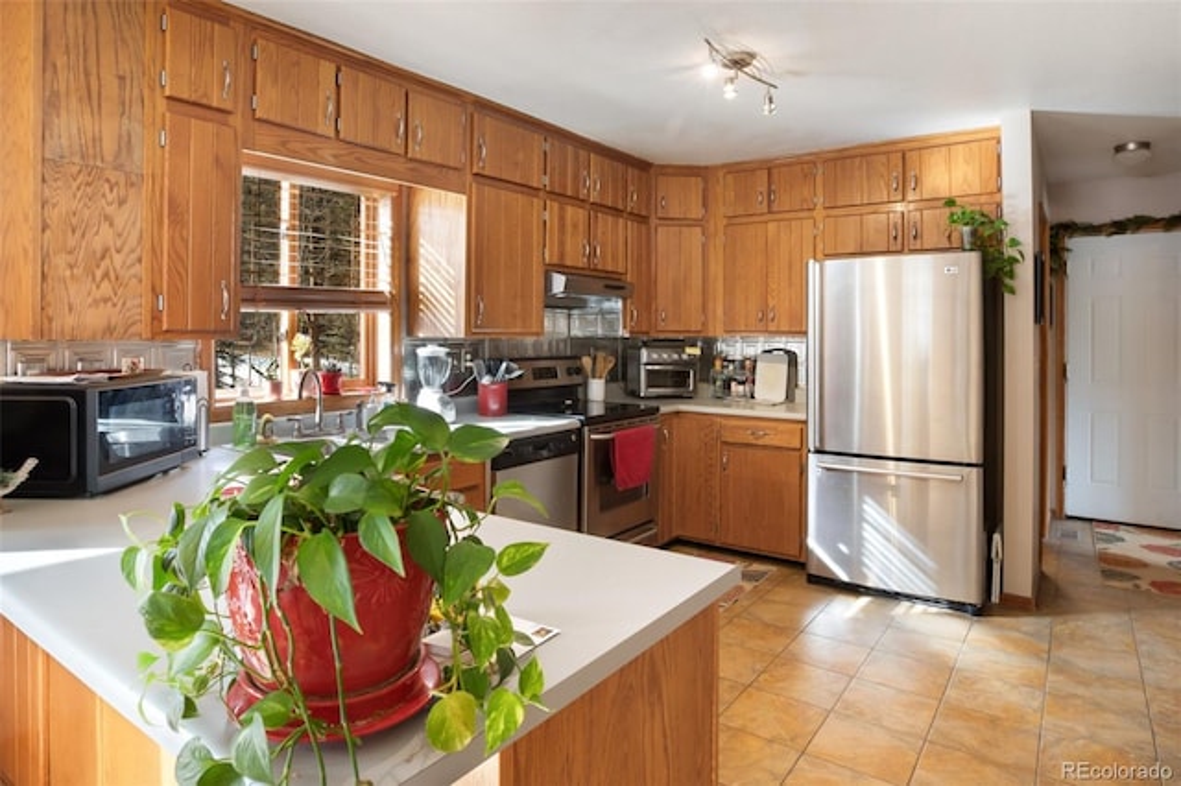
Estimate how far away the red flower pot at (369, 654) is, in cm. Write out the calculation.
Endpoints: (225, 602), (432, 602)
True size ≈ 19.4 cm
Size in pixels = 432 - 225 = 207 px
Focal length ≈ 730 px
Distance = focal length × true size / size in pixels = 730 × 19.4 / 207 = 68.4 cm
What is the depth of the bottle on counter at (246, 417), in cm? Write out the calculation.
Endpoints: (245, 385), (245, 447)
True size ≈ 22.5 cm
Size in pixels = 447 - 385 = 62 px
Distance = focal length × true size / size in pixels = 730 × 22.5 / 62 = 264.9 cm
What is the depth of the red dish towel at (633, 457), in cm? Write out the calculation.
Endpoints: (633, 426), (633, 489)
True size ≈ 33.8 cm
Size in pixels = 489 - 426 = 63 px
Distance = focal length × true size / size in pixels = 730 × 33.8 / 63 = 391.7 cm
